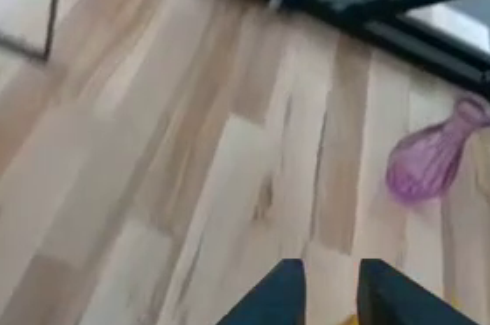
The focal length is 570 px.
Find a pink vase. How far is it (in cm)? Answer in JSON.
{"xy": [426, 156], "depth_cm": 49.4}
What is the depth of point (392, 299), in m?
0.085
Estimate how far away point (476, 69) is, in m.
0.716
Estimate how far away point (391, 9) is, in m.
0.637
